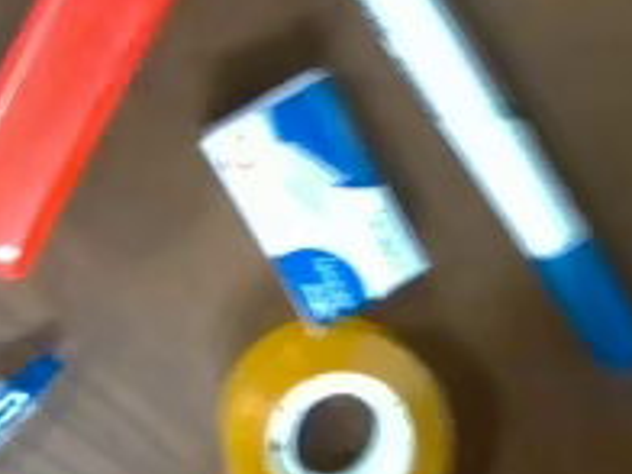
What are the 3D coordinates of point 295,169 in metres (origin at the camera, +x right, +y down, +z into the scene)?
(-0.004, -0.015, 0.242)

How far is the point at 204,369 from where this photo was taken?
0.866 feet

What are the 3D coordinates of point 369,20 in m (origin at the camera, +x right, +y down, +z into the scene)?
(0.014, -0.052, 0.257)

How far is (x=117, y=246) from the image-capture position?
25.6 cm

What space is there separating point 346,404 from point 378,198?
0.180 feet

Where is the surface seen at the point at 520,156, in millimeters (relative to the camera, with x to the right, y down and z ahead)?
(50, -20, 252)

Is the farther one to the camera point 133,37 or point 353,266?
point 353,266

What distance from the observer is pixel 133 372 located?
261mm

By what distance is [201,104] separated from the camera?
0.835 ft

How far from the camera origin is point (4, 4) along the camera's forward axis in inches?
9.63

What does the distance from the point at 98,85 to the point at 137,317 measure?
6.5 cm

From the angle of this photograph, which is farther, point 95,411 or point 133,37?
point 95,411

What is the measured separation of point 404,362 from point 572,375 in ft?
0.186

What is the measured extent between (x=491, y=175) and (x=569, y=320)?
49 millimetres

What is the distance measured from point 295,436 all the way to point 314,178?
6.4cm

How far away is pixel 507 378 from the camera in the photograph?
10.91 inches

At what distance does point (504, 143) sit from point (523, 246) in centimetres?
3.3

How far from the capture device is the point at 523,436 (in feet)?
0.920

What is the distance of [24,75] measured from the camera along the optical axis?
0.215m

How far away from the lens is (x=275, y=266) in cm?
26.2
